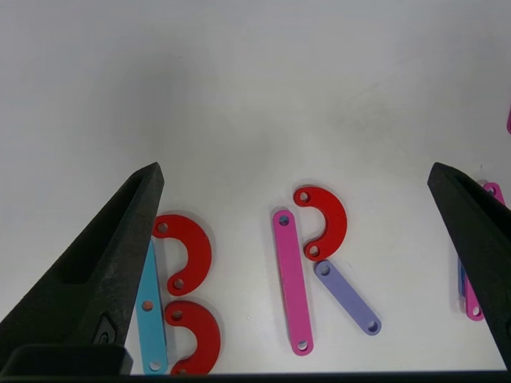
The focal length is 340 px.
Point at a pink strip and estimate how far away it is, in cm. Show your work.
Location: (288, 249)
Endpoints: (283, 209), (303, 355)
Apparent span = sqrt((303 - 283)**2 + (355 - 209)**2) = 147 px
Actual span ~ 13.3 cm
Distance from the camera = focal length * actual span / apparent span = 340 * 13.3 / 147 = 30.8 cm
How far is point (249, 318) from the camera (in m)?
0.308
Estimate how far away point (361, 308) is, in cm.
32.0
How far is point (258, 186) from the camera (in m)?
0.315
